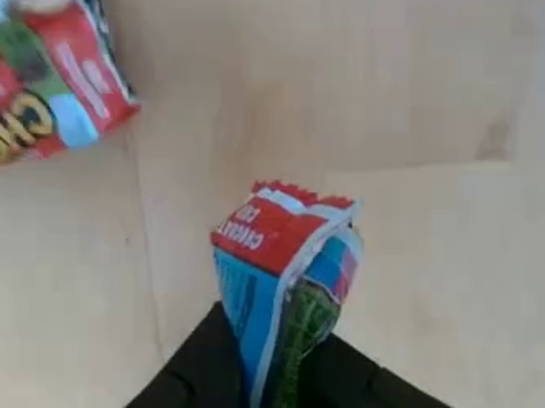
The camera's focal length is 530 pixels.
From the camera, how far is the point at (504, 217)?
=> 0.15 m.
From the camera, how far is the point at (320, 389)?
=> 0.07 m.
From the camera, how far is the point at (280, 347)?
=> 0.08 m.
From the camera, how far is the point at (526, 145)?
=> 0.14 m.
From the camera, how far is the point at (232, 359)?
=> 0.08 m.
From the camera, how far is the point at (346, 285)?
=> 0.09 m.
